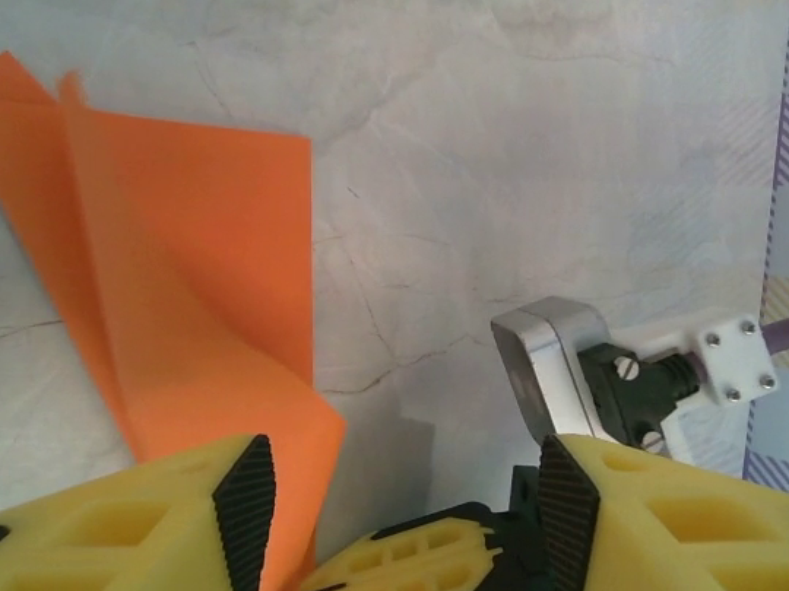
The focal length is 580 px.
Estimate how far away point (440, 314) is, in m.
0.204
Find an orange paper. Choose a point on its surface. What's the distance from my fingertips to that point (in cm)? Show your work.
Where the fingertips would meet: at (405, 463), depth ≈ 9.3 cm
Orange paper: at (164, 231), depth ≈ 13.3 cm
Ahead = object depth − fingertip depth = 13.3 − 9.3 = 4.0 cm
Right of the fingertips ≈ -5.6 cm
Down from the fingertips ≈ -3.9 cm
Total distance = √(ahead² + right² + down²) = √(4.0² + (-5.6)² + (-3.9)²) = 7.9 cm
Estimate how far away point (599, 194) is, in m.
0.278
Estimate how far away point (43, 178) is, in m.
0.115
